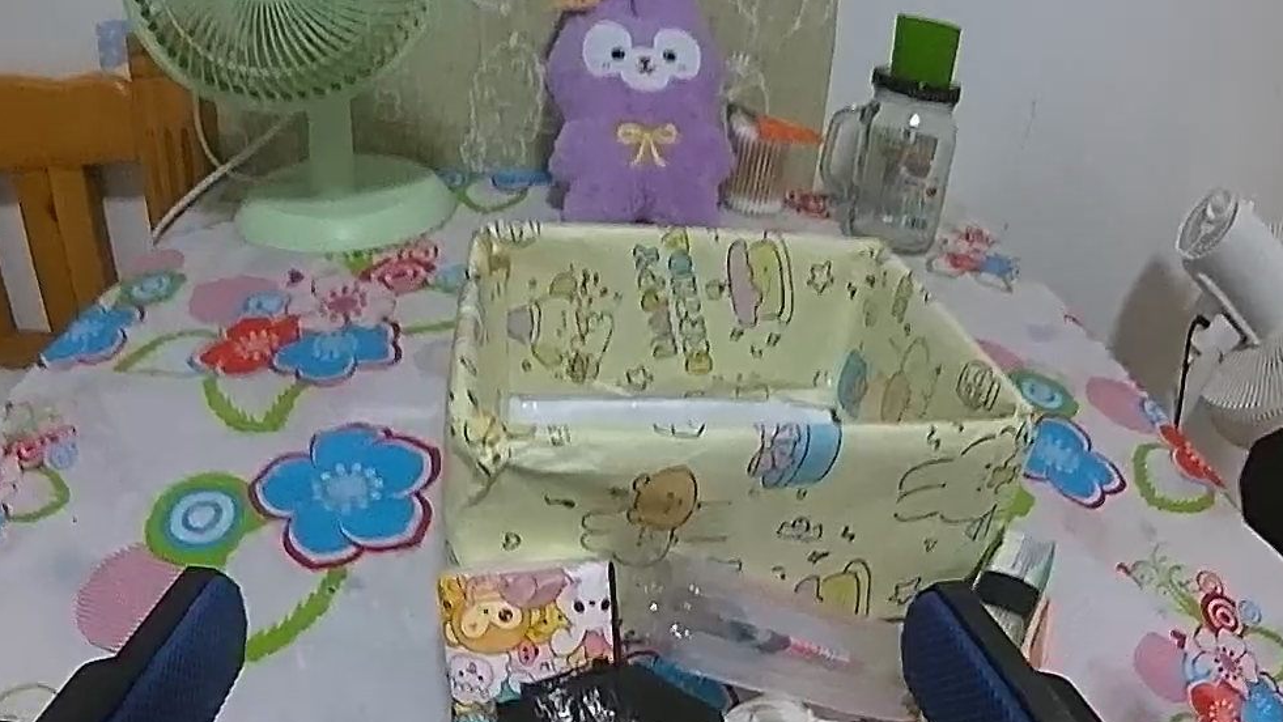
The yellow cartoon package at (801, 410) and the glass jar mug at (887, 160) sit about 28.5 centimetres from each other.
